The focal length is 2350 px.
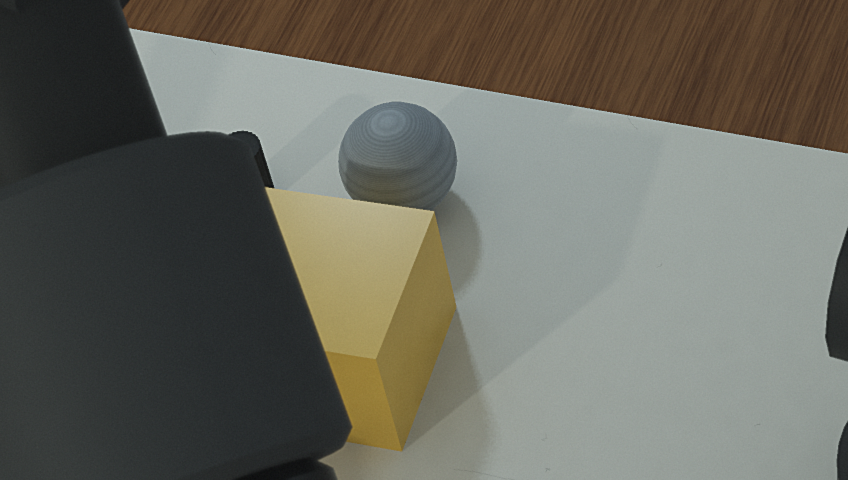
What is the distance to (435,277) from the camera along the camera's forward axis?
2.616 feet

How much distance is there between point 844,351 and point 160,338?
0.858 feet

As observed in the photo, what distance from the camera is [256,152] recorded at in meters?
0.850

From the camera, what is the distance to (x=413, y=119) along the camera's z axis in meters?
0.830

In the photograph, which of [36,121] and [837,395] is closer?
[36,121]

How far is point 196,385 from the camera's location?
45.3 centimetres

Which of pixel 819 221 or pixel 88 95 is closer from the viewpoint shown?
pixel 88 95

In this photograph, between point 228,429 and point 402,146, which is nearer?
point 228,429

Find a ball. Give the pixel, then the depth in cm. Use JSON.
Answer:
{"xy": [398, 157], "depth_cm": 82.3}

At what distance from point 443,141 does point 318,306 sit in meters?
0.096

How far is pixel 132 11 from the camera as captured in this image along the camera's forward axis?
1874 millimetres

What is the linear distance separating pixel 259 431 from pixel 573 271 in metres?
0.382

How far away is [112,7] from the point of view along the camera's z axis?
0.490 m

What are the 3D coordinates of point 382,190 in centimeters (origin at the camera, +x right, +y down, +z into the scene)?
(-1.5, -1.7, 82.7)

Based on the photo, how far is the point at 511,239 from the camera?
0.841m

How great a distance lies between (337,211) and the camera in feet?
2.600

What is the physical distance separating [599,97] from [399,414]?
0.978m

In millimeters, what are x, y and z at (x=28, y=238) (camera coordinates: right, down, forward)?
(-77, 0, 455)
